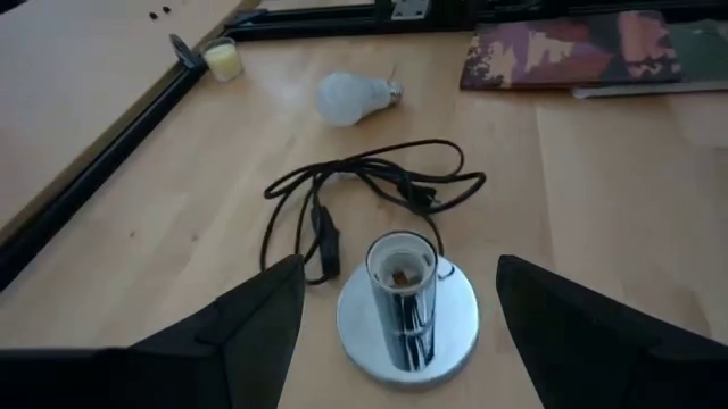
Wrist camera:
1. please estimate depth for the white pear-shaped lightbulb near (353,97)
Roughly 38.7 centimeters.
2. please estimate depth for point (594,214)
Roughly 29.4 centimeters.
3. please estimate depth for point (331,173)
Roughly 34.9 centimeters.
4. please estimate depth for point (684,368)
Roughly 5.0 centimeters.
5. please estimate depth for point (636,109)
Roughly 36.3 centimeters.
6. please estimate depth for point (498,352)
Roughly 23.7 centimeters.
